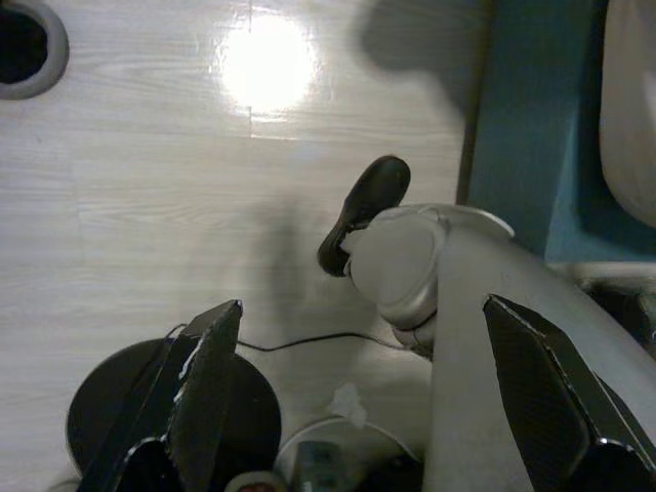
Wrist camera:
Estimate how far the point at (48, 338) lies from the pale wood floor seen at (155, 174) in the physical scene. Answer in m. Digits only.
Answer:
0.287
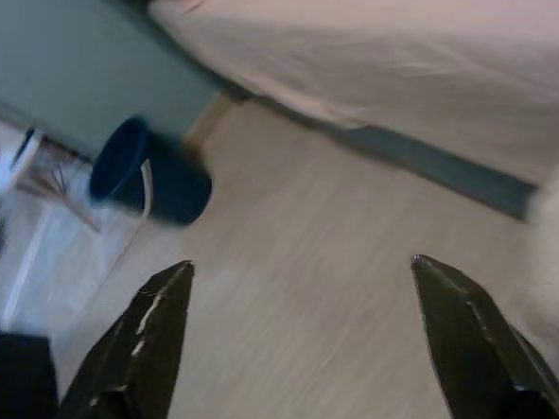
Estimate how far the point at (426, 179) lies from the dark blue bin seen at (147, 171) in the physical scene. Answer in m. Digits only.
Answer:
0.660
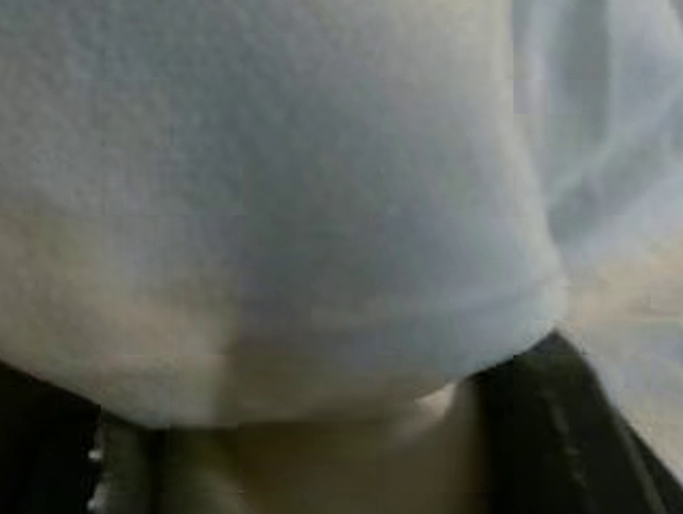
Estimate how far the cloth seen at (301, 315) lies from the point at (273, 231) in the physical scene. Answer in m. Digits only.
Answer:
0.009
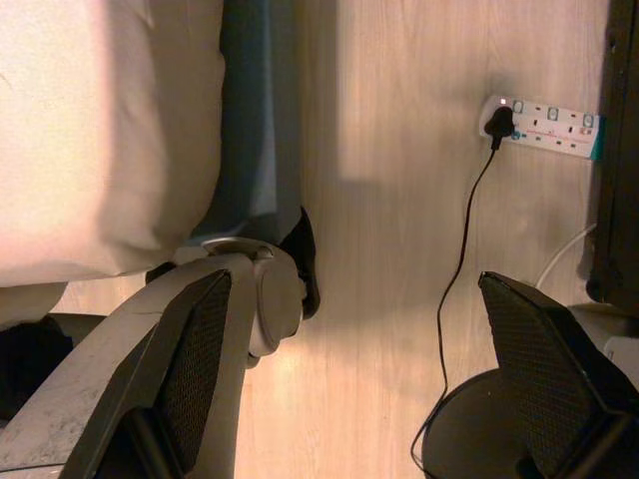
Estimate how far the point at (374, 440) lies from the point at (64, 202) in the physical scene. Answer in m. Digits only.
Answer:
0.603
